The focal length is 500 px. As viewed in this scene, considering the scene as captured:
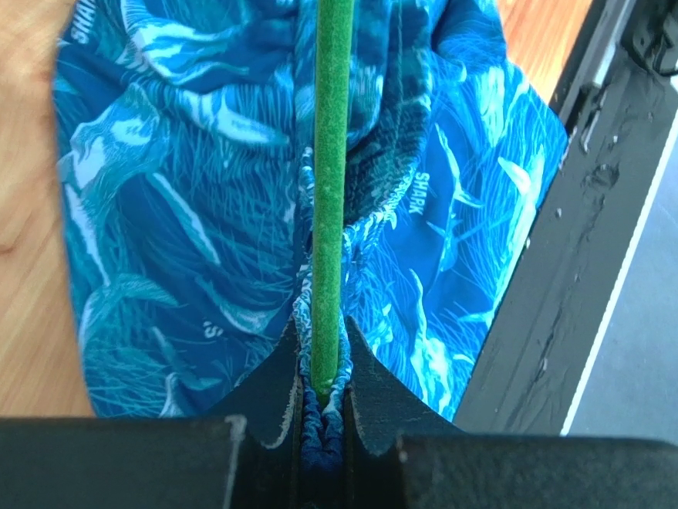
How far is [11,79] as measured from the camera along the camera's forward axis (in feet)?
0.69

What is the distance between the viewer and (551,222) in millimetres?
398

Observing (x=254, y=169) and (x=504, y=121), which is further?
(x=504, y=121)

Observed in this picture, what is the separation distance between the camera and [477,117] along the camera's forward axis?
0.988ft

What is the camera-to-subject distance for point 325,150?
0.09 m

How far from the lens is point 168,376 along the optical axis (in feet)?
0.73

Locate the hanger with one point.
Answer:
(332, 158)

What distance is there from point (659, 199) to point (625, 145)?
73mm

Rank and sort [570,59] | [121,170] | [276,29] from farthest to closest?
[570,59] > [276,29] > [121,170]

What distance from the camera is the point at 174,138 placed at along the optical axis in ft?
0.73

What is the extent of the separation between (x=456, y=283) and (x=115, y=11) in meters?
0.23

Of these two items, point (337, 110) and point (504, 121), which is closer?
point (337, 110)

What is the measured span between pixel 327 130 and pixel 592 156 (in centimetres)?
40.6

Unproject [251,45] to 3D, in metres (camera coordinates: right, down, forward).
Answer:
(-0.041, -0.097, 0.235)

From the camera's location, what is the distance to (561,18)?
0.40 metres

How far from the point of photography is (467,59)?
0.30m

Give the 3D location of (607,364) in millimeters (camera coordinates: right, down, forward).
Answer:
(236, 97, 441)

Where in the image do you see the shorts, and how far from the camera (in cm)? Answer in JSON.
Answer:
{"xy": [175, 217], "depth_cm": 22.0}

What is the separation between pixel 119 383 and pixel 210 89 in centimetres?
13.9
